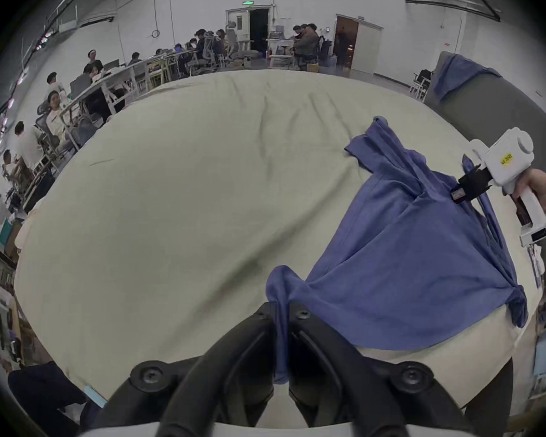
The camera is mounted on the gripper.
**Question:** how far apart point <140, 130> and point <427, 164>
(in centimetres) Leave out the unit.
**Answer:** 79.5

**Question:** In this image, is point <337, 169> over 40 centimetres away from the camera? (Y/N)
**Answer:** N

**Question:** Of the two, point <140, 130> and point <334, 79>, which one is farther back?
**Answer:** point <334, 79>

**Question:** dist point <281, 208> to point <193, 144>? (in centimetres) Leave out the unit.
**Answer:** 24.4

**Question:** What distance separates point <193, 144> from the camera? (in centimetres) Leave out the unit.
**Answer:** 32.9

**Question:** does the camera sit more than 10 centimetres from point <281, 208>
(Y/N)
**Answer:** Y

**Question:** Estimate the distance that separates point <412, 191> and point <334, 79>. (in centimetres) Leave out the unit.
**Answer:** 89.2

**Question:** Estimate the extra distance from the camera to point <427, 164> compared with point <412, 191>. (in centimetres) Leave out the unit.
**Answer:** 7.1

